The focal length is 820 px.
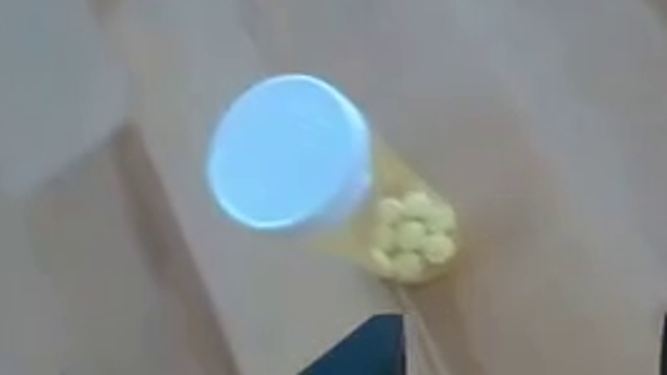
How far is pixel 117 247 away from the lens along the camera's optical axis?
0.222 metres

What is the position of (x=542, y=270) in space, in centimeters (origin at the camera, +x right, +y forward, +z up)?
(4.5, 17.0, -1.8)

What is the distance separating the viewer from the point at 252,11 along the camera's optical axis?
225 millimetres

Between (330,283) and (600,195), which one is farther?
(330,283)

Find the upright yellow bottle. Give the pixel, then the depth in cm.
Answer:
(328,184), 12.8 cm

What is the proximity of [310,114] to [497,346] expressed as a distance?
0.229 feet

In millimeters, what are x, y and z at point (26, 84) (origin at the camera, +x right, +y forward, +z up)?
(-87, 253, 30)

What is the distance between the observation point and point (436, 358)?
0.175 meters

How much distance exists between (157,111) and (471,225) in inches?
3.76

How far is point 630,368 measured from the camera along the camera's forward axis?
0.512 ft

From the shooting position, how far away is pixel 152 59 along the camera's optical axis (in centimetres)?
23.5

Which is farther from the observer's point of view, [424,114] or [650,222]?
[424,114]

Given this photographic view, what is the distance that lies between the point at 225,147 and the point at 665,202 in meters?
0.090

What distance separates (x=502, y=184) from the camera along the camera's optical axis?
17.9 cm

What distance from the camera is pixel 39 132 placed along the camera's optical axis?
24.6 cm

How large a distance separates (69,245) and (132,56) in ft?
0.178

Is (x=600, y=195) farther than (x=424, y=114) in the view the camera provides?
No

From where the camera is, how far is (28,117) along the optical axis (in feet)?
0.817
